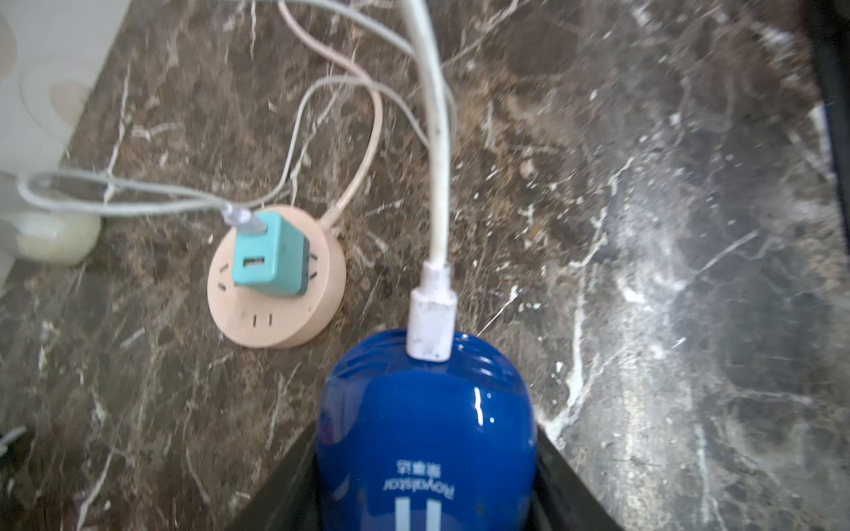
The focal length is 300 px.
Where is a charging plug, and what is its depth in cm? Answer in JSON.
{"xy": [272, 255], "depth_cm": 16.8}
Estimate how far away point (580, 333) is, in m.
0.198
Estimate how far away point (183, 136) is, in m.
0.314
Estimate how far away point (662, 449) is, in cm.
17.5
